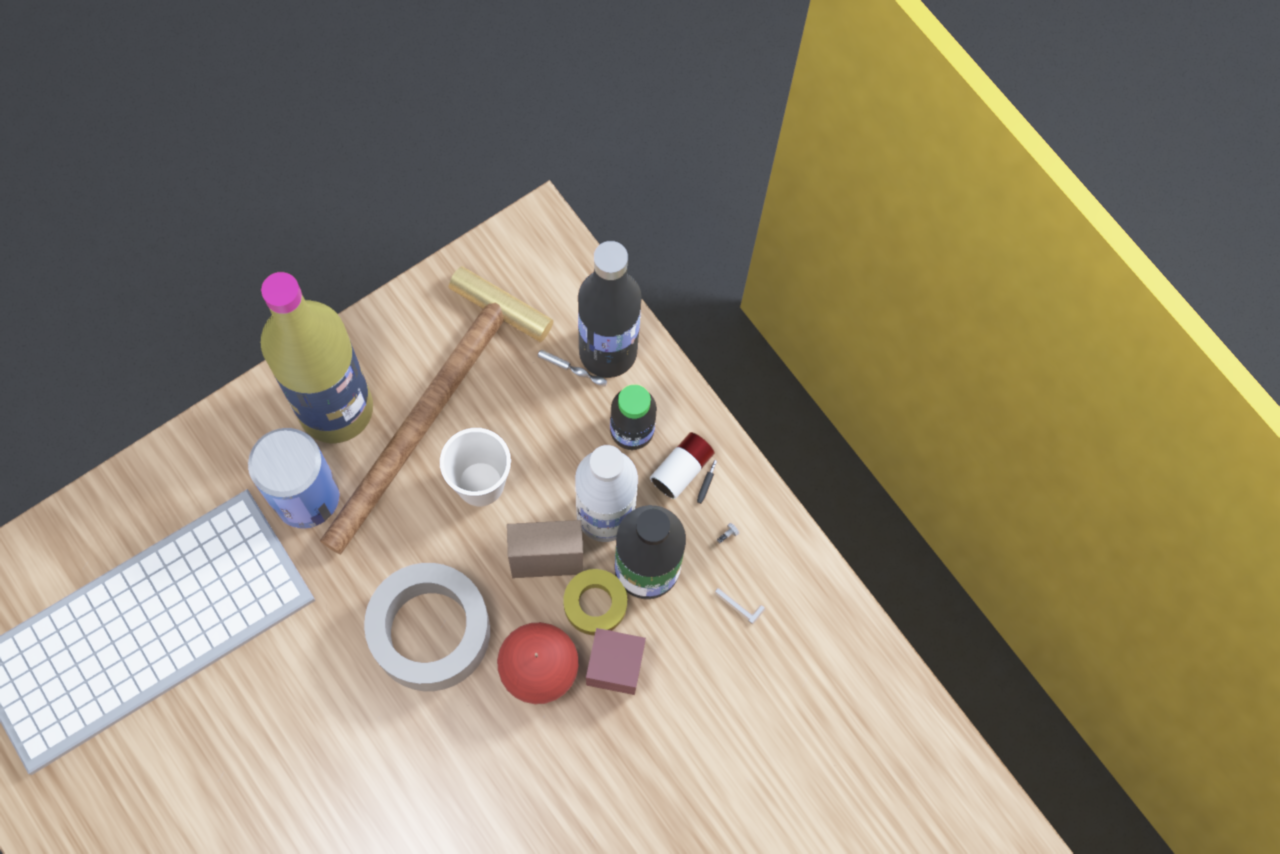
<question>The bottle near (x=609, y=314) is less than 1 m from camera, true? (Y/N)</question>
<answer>N</answer>
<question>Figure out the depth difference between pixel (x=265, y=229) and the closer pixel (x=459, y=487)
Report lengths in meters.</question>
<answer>I'd say 1.04 m.</answer>
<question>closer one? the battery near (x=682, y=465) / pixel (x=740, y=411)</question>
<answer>The battery near (x=682, y=465) sits closer.</answer>
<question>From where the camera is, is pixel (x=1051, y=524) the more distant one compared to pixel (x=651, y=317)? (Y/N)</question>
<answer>Y</answer>
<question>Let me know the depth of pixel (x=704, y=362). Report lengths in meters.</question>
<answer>Close to 2.57 m.</answer>
